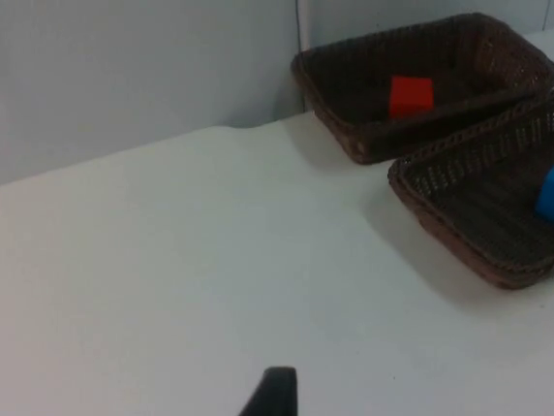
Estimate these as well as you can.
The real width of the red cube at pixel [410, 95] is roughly 1.9 inches.
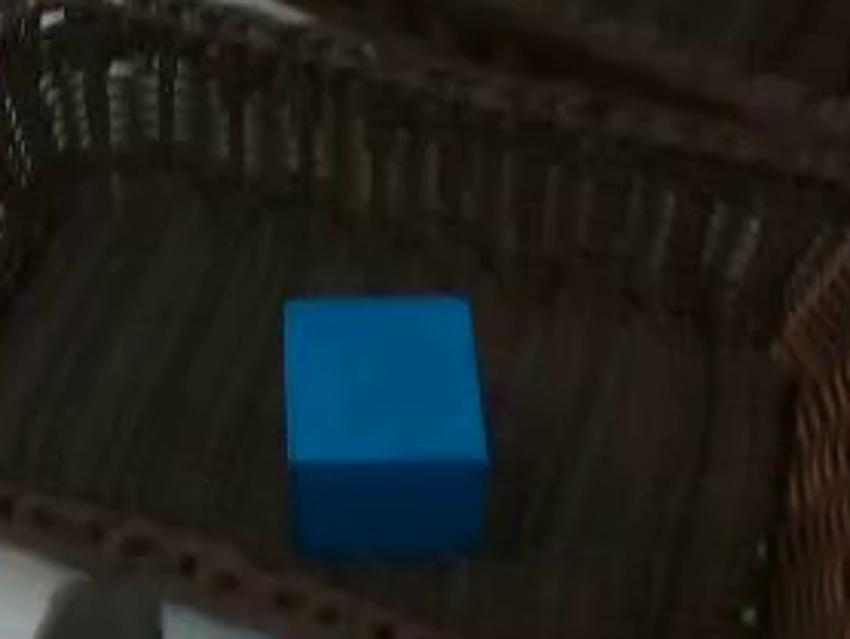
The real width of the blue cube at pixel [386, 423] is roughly 2.0 inches.
